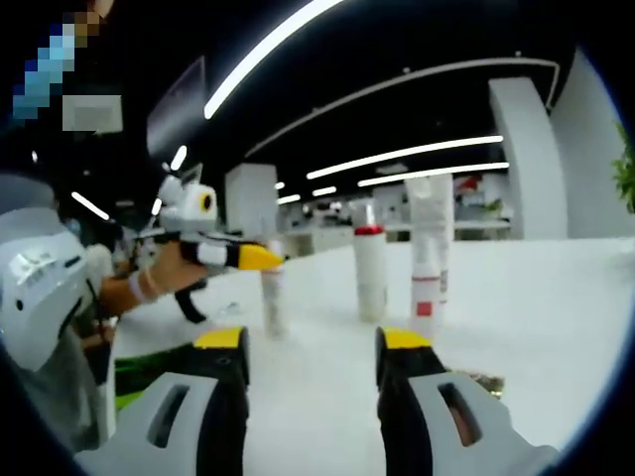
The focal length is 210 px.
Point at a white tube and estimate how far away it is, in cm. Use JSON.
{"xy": [369, 243], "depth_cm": 26.7}
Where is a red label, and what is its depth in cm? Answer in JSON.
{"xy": [424, 307], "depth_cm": 17.2}
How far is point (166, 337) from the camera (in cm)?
23.4
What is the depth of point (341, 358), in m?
0.197
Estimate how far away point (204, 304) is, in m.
0.382
